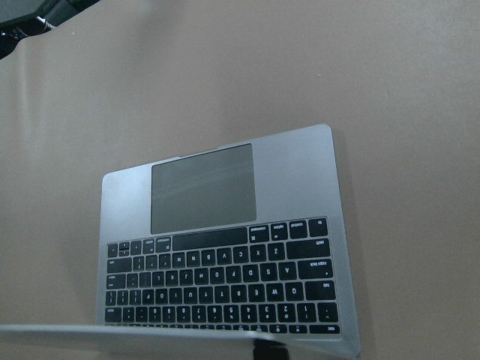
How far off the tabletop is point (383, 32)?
0.0 cm
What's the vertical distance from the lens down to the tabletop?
33.4 cm
